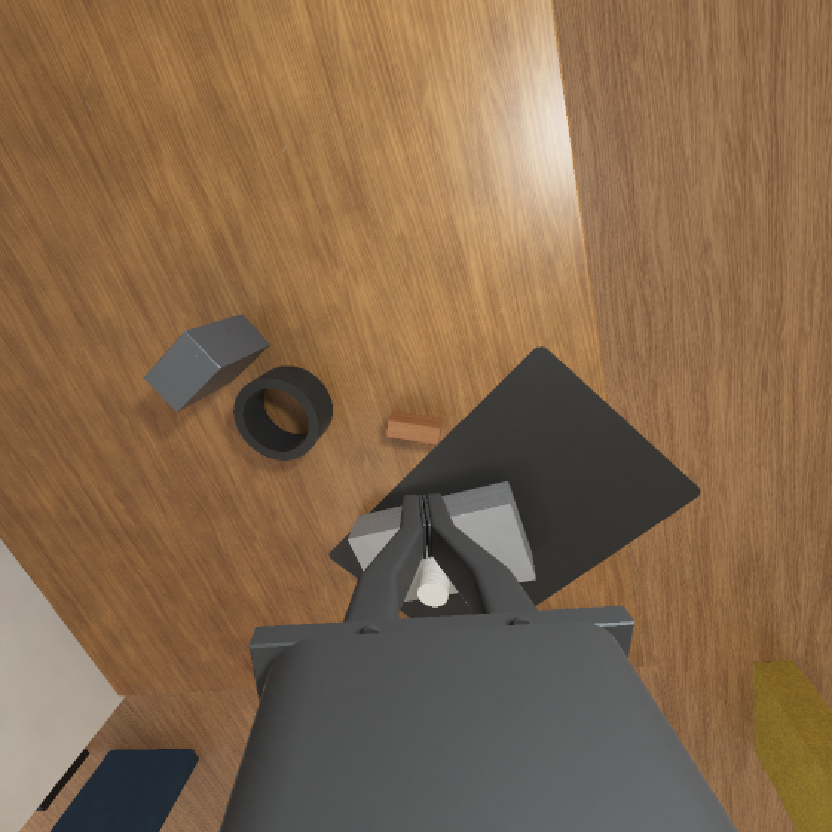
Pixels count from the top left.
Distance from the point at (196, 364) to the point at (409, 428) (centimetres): 22
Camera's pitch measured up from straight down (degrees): 24
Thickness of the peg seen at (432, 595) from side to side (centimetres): 3
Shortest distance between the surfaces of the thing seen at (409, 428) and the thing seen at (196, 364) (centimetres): 16
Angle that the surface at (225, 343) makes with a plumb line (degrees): 0
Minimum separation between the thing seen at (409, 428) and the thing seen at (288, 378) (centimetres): 7
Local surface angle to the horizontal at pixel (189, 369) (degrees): 0
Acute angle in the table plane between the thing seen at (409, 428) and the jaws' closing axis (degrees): 7
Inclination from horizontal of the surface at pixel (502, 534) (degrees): 0
